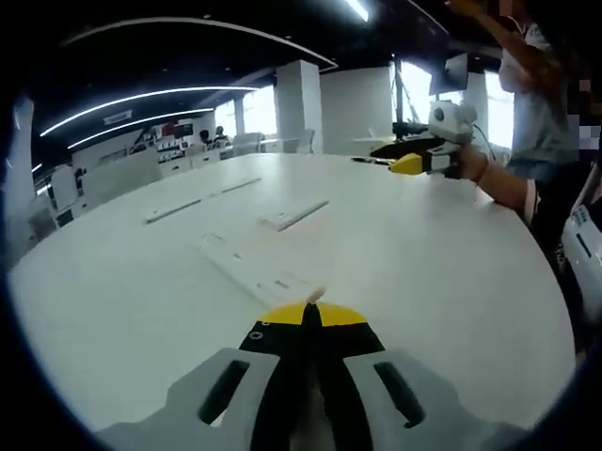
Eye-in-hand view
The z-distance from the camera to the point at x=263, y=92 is 460.0 centimetres.
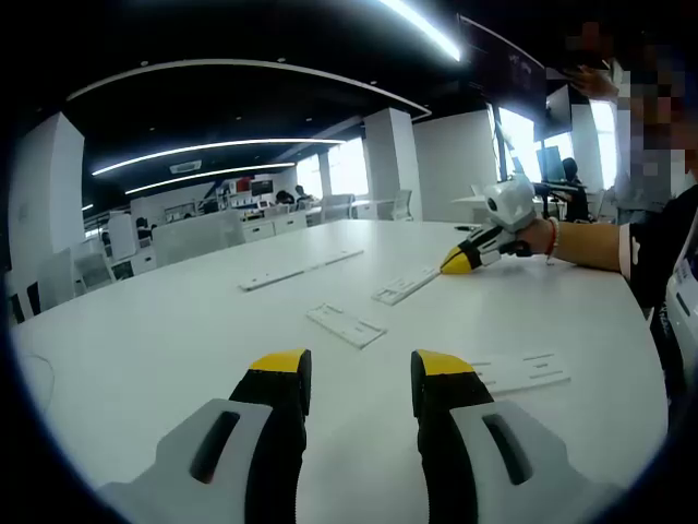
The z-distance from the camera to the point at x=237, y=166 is 543.9 centimetres.
